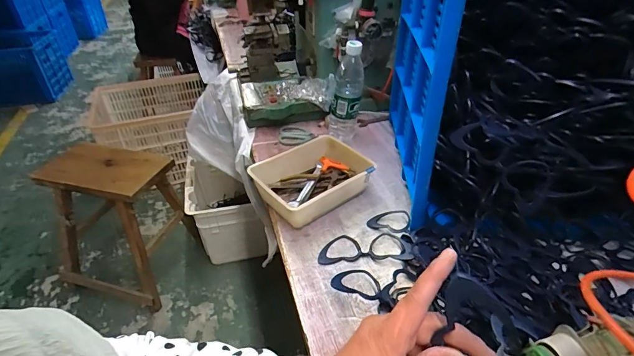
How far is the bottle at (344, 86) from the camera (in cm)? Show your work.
Opposite edges: (356, 40), (338, 139)
Physical span ≈ 22.7 cm
Span in the image = √((356 - 338)² + (139 - 40)²) = 101 px
Focal length ≈ 370 px
Depth = focal length · physical span / span in the image = 370 · 22.7 / 101 = 83.2 cm
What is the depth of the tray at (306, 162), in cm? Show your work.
Opposite edges: (265, 202), (356, 150)
Physical span ≈ 20.1 cm
Span in the image = √((356 - 265)² + (202 - 150)²) = 105 px
Depth = focal length · physical span / span in the image = 370 · 20.1 / 105 = 70.8 cm
